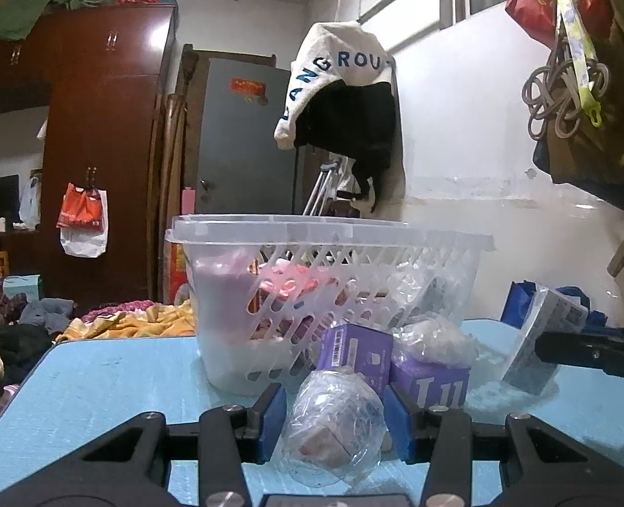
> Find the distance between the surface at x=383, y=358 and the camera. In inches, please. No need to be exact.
10
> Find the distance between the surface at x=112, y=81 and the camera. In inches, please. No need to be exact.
80
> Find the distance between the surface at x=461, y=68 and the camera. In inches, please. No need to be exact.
43
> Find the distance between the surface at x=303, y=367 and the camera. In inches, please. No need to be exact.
11
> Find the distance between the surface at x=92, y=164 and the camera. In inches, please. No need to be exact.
82
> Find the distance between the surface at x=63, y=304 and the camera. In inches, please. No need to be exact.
48
